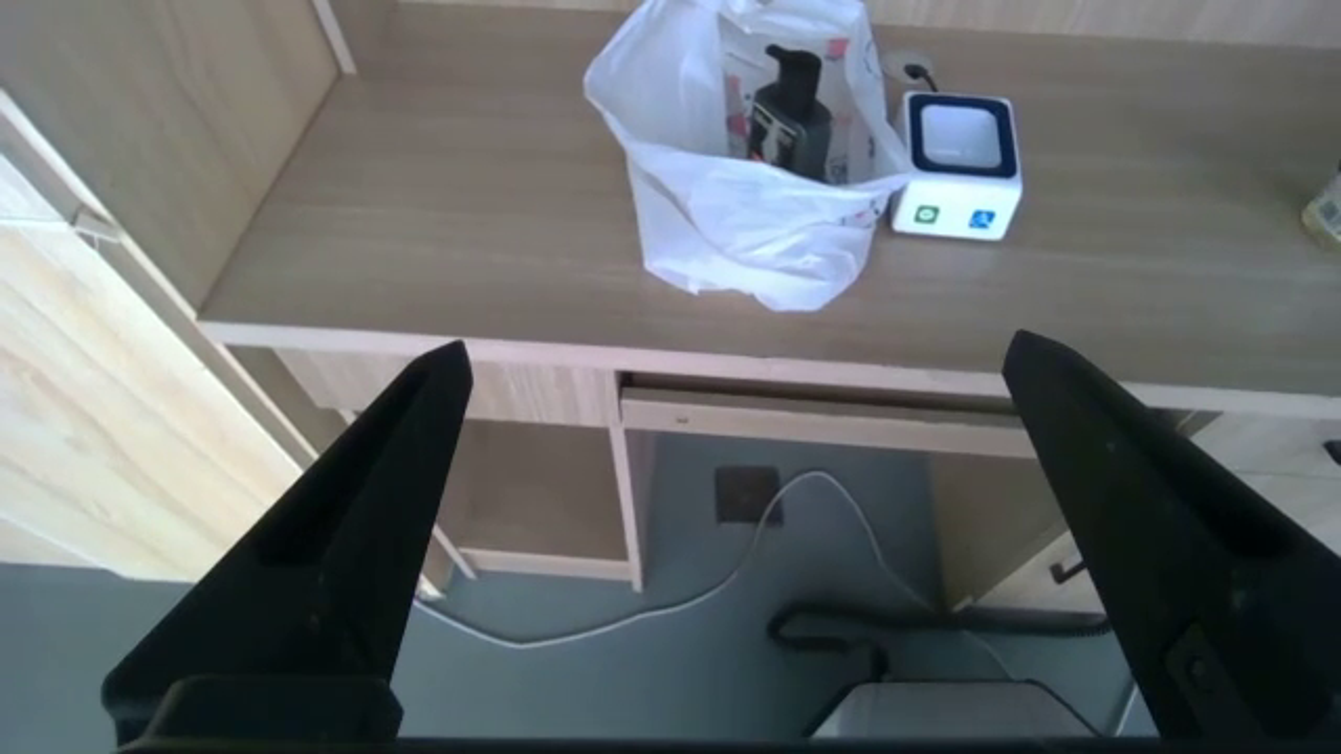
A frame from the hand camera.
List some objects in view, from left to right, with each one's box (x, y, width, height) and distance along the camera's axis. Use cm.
- white plastic bag: [585, 0, 326, 310], 61.4 cm
- black pump bottle: [748, 44, 84, 138], 51.0 cm
- white square device: [893, 92, 130, 149], 53.4 cm

